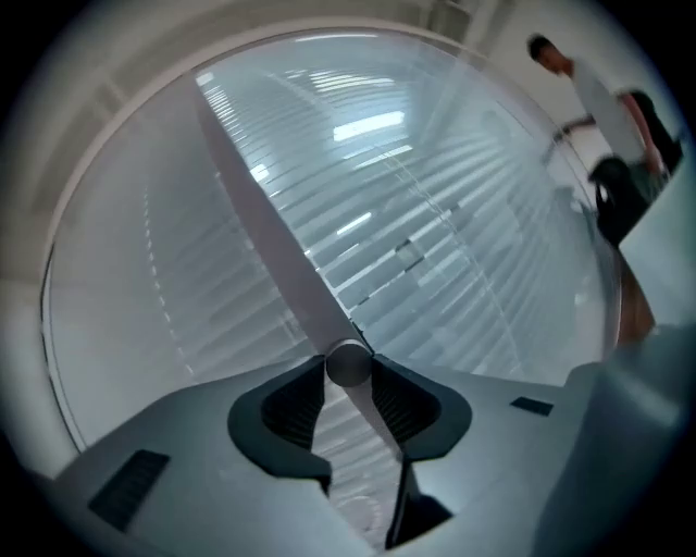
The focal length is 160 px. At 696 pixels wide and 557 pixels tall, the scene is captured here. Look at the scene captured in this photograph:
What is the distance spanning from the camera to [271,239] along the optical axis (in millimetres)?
107

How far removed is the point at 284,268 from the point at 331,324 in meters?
0.049

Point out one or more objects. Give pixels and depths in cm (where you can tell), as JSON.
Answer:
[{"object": "blind wand", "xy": [349, 366], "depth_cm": 9.6}, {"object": "blinds", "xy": [467, 217]}]

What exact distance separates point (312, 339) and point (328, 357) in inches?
0.61

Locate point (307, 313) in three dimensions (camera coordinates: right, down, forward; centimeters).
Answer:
(-2.6, 2.3, 10.4)

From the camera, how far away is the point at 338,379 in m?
0.096

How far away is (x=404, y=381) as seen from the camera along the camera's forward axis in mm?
71

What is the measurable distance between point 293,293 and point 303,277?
0.012m

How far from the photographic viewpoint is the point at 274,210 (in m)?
0.109

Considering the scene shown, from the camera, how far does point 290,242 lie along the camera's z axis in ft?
0.352

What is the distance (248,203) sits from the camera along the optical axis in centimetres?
10.9

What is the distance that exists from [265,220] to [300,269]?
0.046 metres

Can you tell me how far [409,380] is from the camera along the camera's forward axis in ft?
0.221

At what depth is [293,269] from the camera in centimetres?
10.6

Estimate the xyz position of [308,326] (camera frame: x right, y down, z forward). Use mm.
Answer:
(-25, 32, 103)
